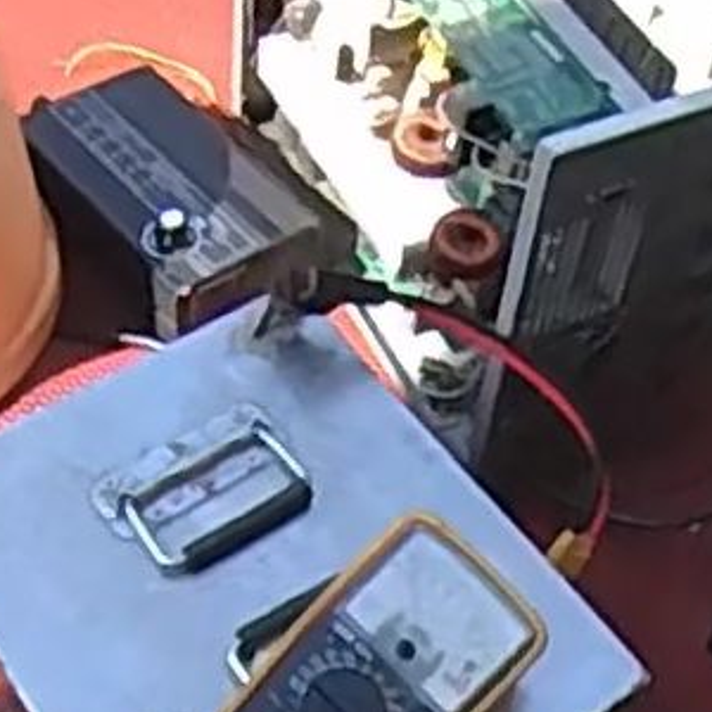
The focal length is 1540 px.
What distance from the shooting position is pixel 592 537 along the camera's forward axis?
896mm

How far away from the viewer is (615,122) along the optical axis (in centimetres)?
80.2

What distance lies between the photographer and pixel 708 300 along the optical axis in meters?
0.98

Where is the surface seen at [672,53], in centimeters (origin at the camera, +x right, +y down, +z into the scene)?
(21.5, -20.6, 104.8)

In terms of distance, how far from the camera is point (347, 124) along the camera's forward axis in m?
1.06

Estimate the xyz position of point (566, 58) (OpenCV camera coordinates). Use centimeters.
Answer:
(11.6, -16.5, 85.4)

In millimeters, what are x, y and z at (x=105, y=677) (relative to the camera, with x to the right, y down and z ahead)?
(-124, 158, 768)

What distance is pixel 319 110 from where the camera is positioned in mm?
1084

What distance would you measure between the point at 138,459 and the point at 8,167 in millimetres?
249

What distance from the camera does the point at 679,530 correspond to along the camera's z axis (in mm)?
1029

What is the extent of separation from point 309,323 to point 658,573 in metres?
0.30

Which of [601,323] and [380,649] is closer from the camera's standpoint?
[380,649]

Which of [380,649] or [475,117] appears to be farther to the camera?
[475,117]

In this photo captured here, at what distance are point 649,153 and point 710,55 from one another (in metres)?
0.26

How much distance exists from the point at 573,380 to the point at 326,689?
1.088 ft

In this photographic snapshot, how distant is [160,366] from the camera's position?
874 millimetres

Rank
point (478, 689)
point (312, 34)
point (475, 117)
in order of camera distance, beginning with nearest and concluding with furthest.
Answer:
1. point (478, 689)
2. point (475, 117)
3. point (312, 34)

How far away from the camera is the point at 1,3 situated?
131.4 cm

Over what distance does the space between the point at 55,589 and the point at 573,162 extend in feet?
1.13

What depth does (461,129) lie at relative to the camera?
0.93 meters

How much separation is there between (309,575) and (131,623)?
95 mm

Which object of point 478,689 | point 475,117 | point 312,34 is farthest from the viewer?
point 312,34

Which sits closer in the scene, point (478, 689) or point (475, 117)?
point (478, 689)
